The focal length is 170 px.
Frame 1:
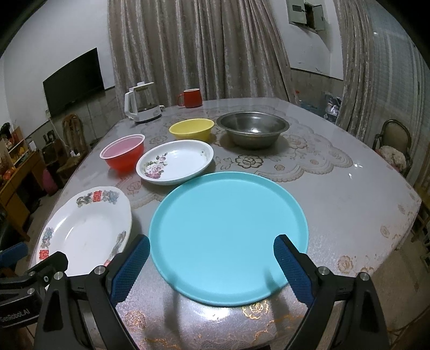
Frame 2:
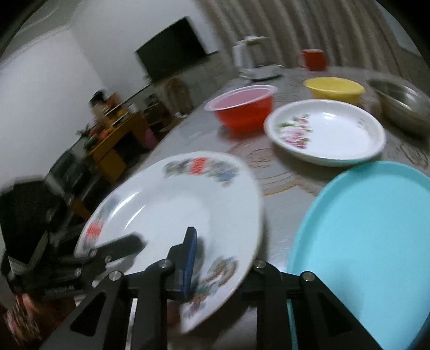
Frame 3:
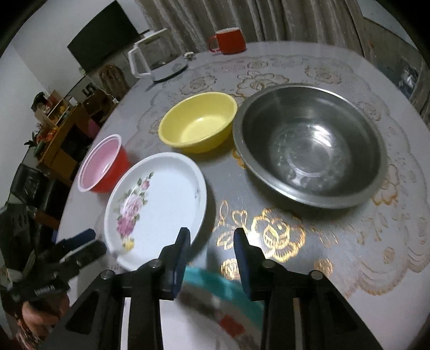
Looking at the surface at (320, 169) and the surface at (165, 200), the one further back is the surface at (165, 200).
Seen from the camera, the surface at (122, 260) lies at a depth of 16 cm.
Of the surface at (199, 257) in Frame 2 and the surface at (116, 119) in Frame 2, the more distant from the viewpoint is the surface at (116, 119) in Frame 2.
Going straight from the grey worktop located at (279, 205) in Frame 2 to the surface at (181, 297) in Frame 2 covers 11 cm.
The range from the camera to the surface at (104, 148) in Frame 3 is 27 cm.
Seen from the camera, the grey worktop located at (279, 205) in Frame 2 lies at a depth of 13 cm.
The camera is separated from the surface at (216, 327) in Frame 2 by 8 cm.
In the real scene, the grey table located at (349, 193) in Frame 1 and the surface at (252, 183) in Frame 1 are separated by 19 cm, point to point.
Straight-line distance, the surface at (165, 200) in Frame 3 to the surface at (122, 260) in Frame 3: 9 cm.
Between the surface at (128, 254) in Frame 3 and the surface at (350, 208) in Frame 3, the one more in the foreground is the surface at (350, 208) in Frame 3.
